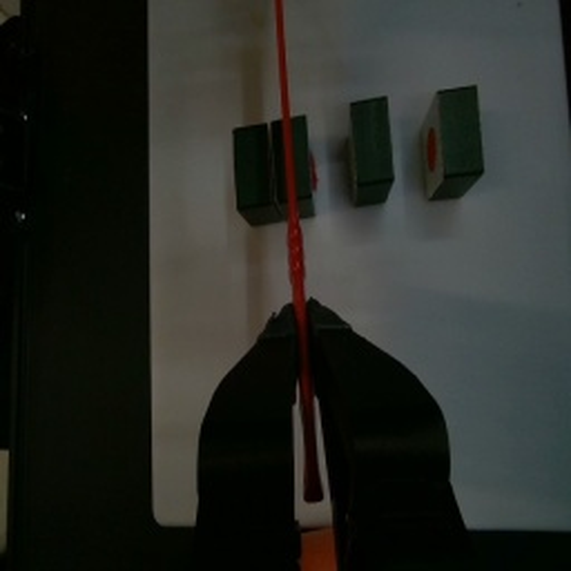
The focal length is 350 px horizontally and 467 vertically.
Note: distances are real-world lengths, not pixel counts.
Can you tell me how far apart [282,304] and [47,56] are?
0.22 m

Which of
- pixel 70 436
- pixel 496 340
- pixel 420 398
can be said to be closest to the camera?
pixel 420 398

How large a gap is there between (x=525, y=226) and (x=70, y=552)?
0.33m

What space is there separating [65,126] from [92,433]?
6.52 inches

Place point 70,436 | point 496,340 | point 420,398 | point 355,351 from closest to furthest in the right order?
1. point 420,398
2. point 355,351
3. point 496,340
4. point 70,436

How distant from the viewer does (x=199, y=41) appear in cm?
24.1

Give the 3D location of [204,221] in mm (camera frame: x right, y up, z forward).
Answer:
(-56, 32, 233)

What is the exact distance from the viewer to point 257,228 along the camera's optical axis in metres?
0.23

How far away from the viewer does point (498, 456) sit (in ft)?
0.66

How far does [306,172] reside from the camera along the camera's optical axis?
0.617 feet

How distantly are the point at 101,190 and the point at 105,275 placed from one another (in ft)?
0.15

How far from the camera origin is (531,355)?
20.2 centimetres

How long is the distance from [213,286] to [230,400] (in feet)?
0.51

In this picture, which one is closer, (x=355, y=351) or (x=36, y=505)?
(x=355, y=351)

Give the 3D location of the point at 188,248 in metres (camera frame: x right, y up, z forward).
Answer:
(-0.066, 0.019, 0.233)

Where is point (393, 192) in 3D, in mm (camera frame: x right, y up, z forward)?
(66, 44, 218)

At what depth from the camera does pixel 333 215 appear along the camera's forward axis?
222 millimetres

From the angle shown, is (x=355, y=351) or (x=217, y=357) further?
(x=217, y=357)

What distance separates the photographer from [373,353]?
0.10 metres

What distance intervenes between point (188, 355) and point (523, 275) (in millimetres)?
210

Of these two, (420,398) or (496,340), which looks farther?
(496,340)

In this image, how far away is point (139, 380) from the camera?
23.3 cm

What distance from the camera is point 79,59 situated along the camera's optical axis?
0.25m
